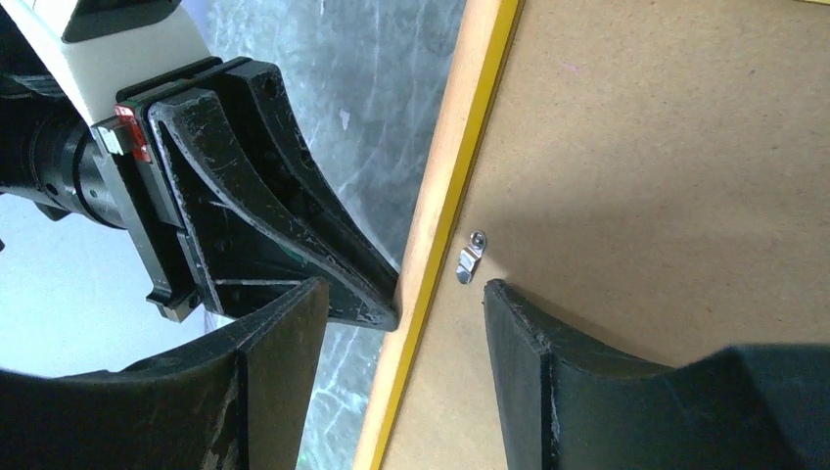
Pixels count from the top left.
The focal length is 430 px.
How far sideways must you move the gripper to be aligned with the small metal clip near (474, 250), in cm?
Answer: Around 2.5cm to the right.
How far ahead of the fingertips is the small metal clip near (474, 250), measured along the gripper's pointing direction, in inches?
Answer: 0.7in forward.
